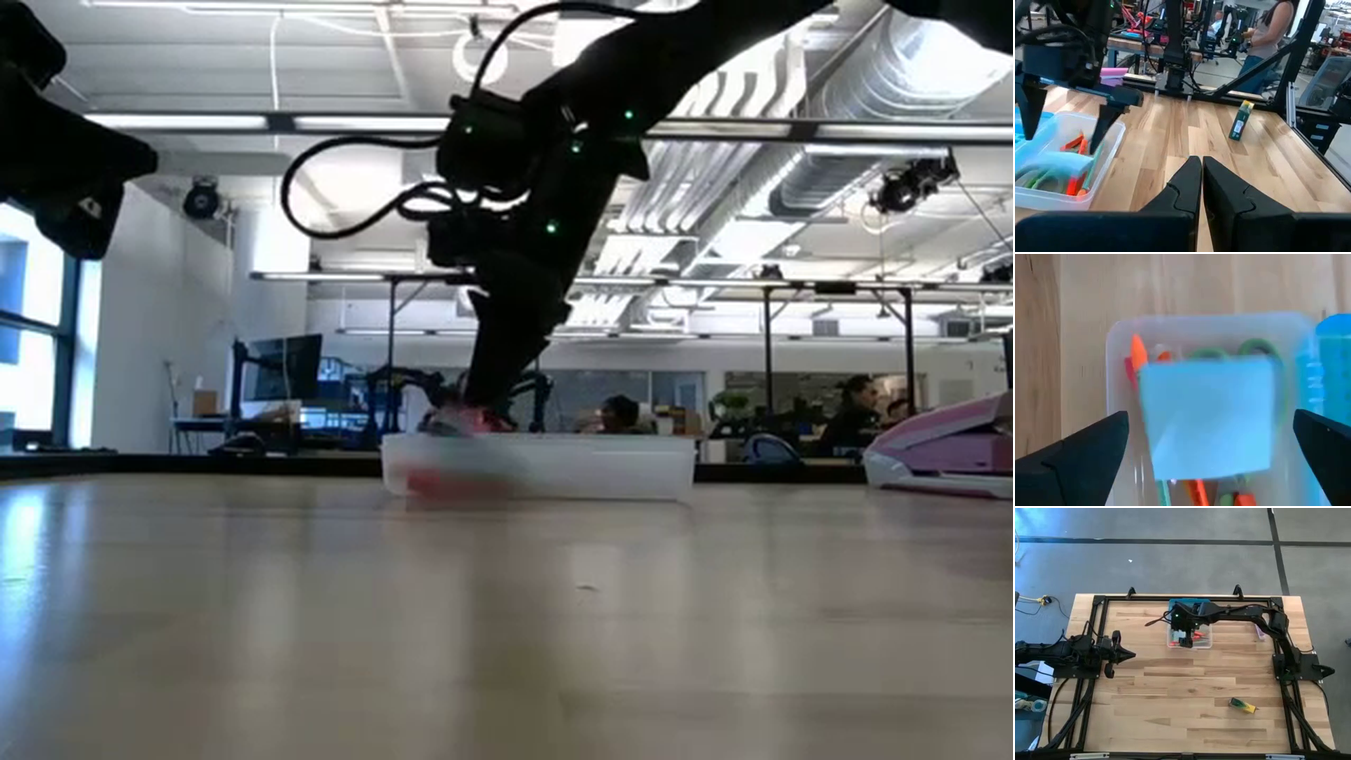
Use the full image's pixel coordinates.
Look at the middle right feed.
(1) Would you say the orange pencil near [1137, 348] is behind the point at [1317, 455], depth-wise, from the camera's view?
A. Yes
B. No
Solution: A. Yes
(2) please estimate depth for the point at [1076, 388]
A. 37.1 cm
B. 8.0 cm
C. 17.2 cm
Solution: C. 17.2 cm
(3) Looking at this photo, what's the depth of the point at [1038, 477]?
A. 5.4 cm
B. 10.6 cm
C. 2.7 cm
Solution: A. 5.4 cm
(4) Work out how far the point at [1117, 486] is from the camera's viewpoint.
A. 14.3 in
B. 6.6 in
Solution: B. 6.6 in
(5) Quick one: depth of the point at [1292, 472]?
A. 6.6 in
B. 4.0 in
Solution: A. 6.6 in
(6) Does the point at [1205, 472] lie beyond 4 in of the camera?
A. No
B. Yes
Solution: B. Yes
